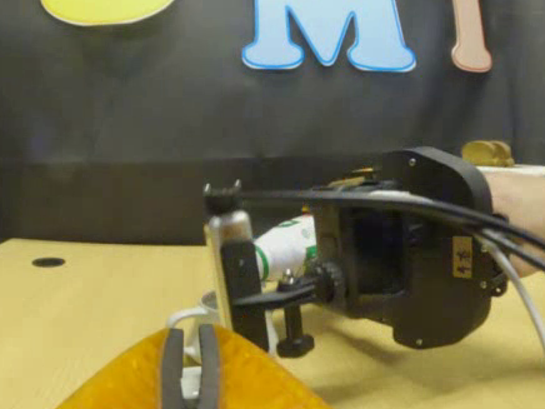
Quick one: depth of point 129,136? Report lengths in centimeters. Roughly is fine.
69 centimeters.
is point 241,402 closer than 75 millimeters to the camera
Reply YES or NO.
NO.
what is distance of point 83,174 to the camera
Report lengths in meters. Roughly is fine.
0.69 meters.
